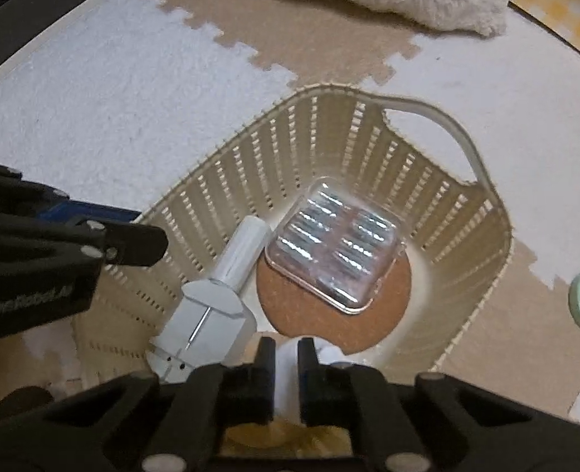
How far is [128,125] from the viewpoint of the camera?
0.313 meters

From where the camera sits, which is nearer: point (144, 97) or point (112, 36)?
point (144, 97)

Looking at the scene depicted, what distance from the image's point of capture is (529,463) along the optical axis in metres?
0.050

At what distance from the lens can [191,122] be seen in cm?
31.4

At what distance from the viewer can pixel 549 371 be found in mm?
239

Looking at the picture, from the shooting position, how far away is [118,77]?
13.14 inches

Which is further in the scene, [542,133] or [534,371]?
[542,133]

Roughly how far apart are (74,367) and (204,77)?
0.821 ft

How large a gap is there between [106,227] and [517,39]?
0.432 m

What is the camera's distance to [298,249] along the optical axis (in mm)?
248

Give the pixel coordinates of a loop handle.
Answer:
(442, 130)

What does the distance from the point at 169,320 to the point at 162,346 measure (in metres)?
0.032

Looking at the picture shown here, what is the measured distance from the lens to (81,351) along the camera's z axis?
15.5cm

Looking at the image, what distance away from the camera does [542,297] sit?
10.21 inches

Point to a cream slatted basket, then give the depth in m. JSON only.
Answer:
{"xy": [459, 241], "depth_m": 0.224}

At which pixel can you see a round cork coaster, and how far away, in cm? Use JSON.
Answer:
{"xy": [384, 303], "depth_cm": 24.8}

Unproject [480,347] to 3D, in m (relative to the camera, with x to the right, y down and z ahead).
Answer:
(0.126, 0.073, 0.247)

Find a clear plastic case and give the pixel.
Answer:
[334,250]

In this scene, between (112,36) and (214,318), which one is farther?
(112,36)

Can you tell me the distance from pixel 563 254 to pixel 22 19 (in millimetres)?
563

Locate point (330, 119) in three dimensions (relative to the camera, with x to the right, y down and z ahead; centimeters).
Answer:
(2.3, -6.6, 22.8)
